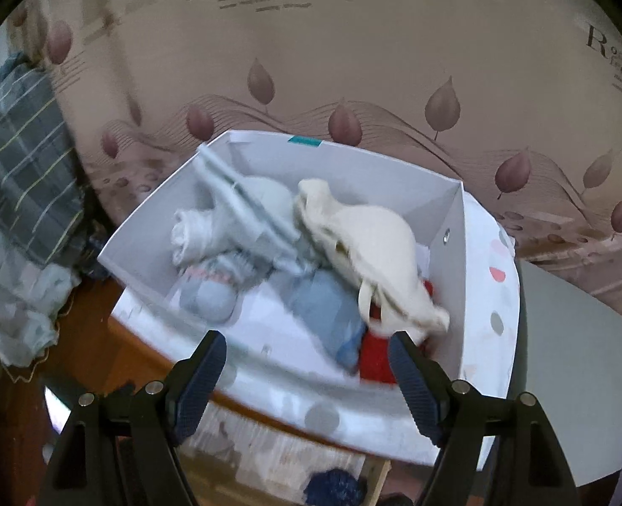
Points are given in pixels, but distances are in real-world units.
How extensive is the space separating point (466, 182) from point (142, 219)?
0.469 m

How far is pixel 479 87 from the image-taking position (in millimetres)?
242

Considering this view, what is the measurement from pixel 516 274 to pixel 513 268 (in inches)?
0.42

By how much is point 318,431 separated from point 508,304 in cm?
29.4

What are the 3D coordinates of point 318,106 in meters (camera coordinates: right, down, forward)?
(0.013, -0.237, 0.373)

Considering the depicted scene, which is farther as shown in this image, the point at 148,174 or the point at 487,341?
the point at 148,174

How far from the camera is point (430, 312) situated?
0.172 m

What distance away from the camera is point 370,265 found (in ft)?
0.635

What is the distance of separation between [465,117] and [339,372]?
0.370 meters

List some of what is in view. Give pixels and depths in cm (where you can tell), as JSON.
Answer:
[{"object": "cream underwear", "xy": [376, 240], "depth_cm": 21.2}, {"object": "white shoebox", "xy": [477, 300], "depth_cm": 27.2}, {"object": "blue garment", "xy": [336, 491]}]

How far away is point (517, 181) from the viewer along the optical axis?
0.315 meters

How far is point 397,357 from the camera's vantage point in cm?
9.8

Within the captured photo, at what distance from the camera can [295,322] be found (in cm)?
25.7

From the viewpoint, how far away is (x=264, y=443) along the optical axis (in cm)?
34.7

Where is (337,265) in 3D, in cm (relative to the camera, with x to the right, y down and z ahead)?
(2.1, 1.0, 21.1)

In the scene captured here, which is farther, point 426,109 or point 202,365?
point 426,109

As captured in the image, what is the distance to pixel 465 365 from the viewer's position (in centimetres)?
22.4

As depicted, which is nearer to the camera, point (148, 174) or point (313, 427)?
point (313, 427)
